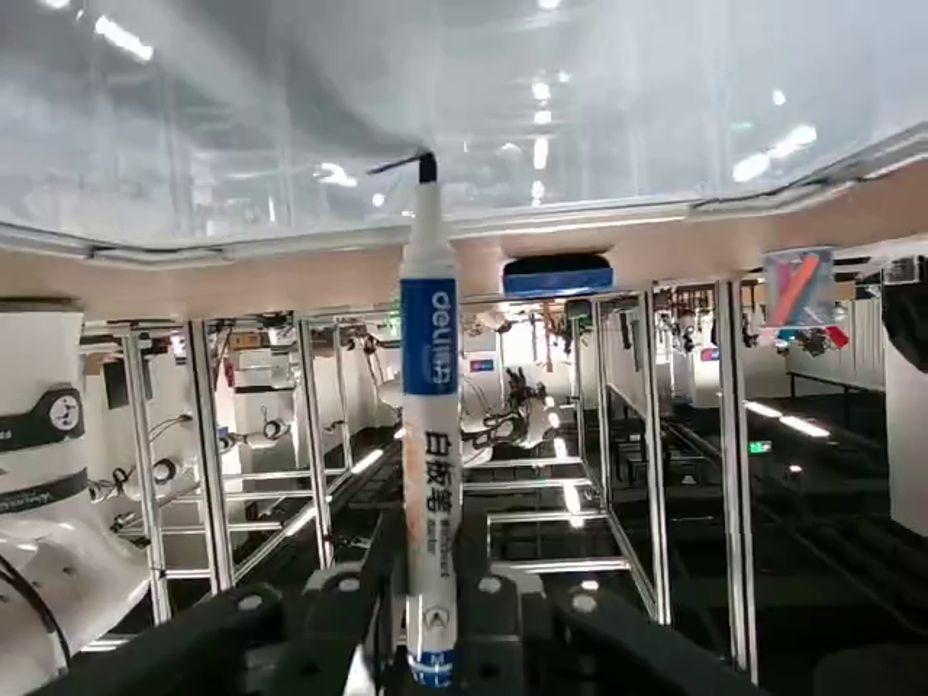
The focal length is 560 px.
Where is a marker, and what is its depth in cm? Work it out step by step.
Location: (429, 267)
Opposite edges: (404, 420), (459, 419)
Span in the image = sqrt((459 - 404)^2 + (420 - 419)^2) = 55 px
Real span: about 1.3 cm
Distance from the camera = focal length * real span / span in the image = 560 * 1.3 / 55 = 13.2 cm
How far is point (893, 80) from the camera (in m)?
0.123
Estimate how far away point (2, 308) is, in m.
0.580
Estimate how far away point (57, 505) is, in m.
0.614
